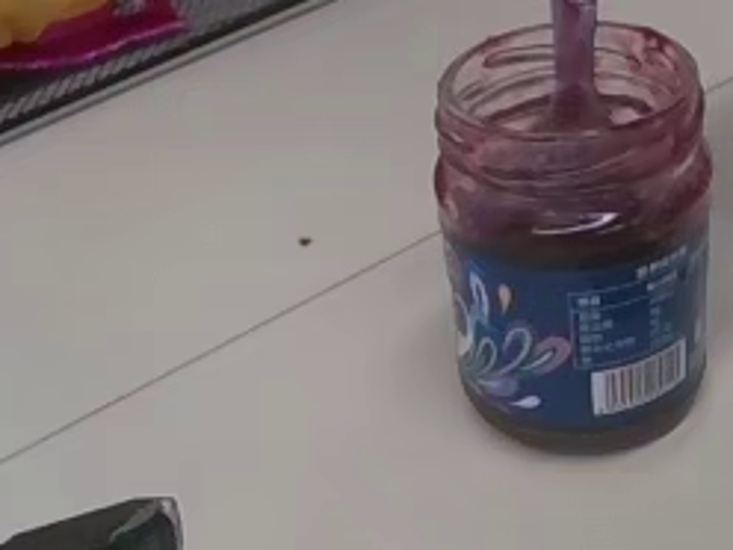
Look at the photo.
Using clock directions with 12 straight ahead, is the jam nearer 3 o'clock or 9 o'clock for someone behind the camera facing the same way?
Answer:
3 o'clock
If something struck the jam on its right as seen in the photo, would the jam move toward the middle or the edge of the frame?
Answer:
The middle
